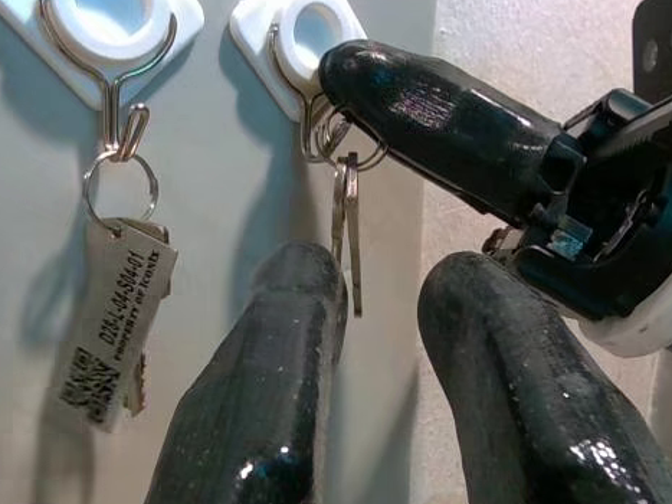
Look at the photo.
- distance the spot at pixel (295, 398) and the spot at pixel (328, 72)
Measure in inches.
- 4.8 in
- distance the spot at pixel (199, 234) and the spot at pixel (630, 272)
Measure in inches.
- 4.6 in
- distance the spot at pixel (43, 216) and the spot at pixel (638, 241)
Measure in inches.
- 5.7 in
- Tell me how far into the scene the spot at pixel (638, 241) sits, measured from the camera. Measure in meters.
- 0.147 m
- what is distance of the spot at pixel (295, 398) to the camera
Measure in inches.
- 2.5 in
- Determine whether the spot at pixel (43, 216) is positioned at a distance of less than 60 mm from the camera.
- Nope
